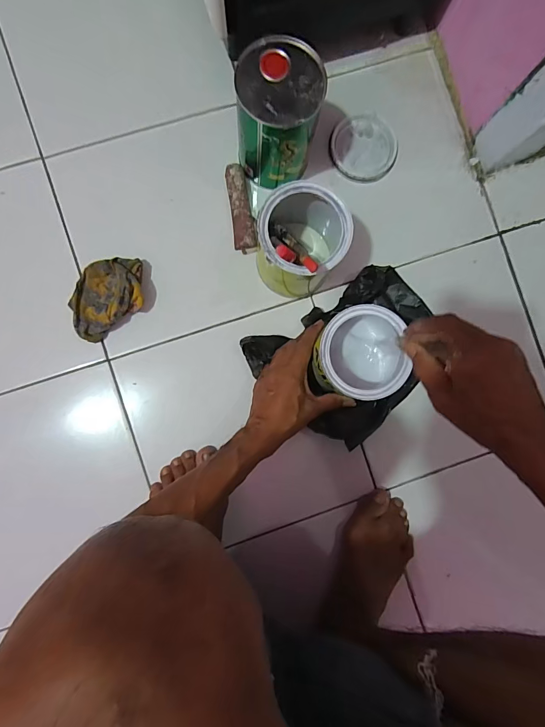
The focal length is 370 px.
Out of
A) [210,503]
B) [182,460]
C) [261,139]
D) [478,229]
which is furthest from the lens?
[478,229]

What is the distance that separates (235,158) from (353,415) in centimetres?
40.2

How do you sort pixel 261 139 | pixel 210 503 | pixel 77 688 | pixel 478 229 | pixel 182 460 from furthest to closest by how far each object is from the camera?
1. pixel 478 229
2. pixel 182 460
3. pixel 261 139
4. pixel 210 503
5. pixel 77 688

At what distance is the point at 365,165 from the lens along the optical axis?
545 millimetres

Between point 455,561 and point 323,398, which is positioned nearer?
point 323,398

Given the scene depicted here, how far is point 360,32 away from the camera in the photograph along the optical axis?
526mm

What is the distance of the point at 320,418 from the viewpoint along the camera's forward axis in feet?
1.567

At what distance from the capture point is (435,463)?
538 mm

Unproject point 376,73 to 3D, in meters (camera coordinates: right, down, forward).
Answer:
(0.155, -0.431, 0.557)

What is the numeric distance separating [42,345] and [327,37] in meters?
0.631

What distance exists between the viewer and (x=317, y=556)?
528 millimetres

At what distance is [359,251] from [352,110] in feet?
0.676

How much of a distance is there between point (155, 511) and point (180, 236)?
40.3 cm

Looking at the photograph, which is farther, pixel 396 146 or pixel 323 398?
pixel 396 146

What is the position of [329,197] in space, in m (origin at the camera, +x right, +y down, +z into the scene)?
(0.064, -0.188, 0.422)

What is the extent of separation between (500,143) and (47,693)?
68.0cm

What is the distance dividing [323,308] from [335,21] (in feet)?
1.278

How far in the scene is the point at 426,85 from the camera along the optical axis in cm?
55.8

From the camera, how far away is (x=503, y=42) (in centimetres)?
46.0

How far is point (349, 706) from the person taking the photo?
11.58 inches

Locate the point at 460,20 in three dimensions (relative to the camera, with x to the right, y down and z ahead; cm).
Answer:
(25.4, -46.2, 50.5)

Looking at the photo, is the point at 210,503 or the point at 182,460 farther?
the point at 182,460

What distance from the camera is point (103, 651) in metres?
0.104
